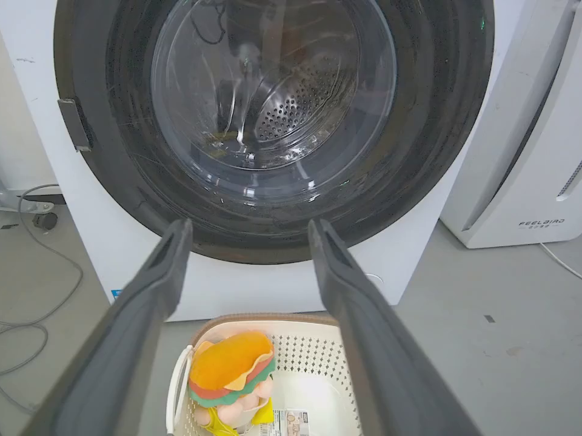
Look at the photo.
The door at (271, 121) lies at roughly 17.2 inches from the camera.
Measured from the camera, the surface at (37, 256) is 29.7 inches away.
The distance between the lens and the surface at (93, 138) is 12.7 inches.
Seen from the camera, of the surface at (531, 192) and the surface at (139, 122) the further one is the surface at (531, 192).
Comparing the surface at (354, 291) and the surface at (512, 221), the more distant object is the surface at (512, 221).
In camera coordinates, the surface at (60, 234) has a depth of 32.7 inches.
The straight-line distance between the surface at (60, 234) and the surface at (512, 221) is 51.3 inches.
